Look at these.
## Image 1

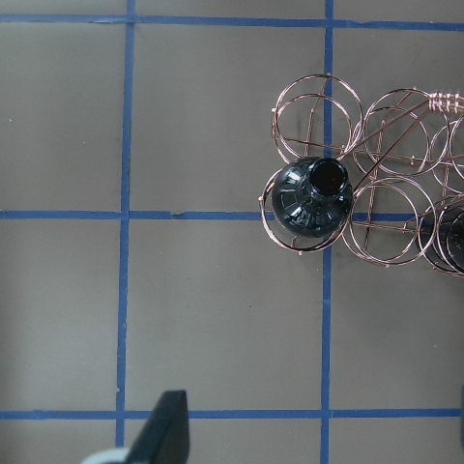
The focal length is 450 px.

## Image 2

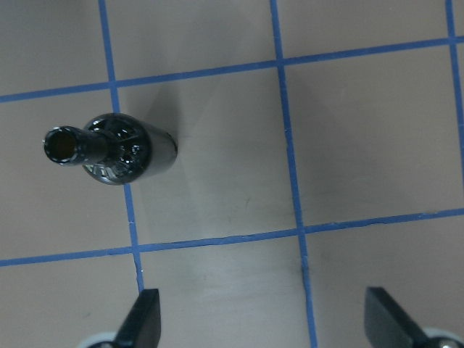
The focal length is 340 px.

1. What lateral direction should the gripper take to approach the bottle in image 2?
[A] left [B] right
A
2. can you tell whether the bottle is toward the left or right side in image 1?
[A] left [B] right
B
